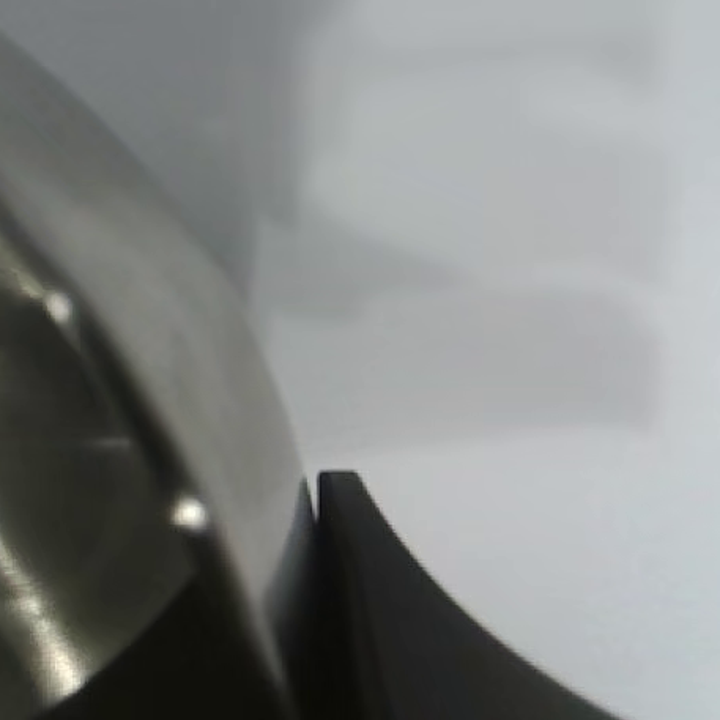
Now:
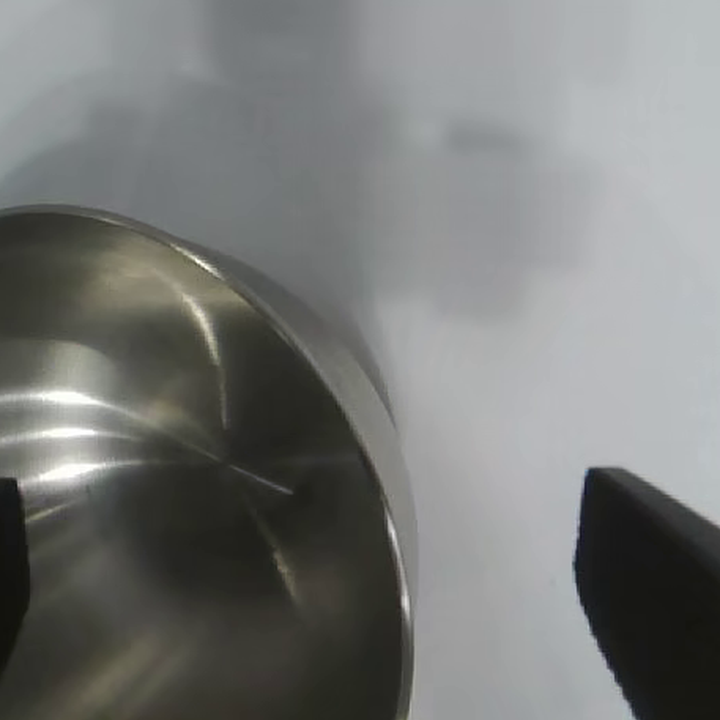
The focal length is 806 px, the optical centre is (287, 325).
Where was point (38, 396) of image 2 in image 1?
out of view
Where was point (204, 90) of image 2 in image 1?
out of view
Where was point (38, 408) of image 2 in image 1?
out of view
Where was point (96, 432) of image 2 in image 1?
out of view
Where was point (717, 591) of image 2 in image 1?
on the gripper
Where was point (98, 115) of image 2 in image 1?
out of view
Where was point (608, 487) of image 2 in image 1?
on the gripper
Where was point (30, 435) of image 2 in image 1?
out of view
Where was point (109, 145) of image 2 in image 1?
out of view
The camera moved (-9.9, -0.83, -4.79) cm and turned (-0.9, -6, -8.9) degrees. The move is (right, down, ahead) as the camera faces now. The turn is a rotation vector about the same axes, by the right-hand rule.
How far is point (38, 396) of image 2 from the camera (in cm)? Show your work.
In image 1: out of view, so can't triangulate
Depth by eye ~ 30.7 cm
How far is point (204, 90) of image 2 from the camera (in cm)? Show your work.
In image 1: out of view, so can't triangulate
Depth by eye ~ 31.3 cm
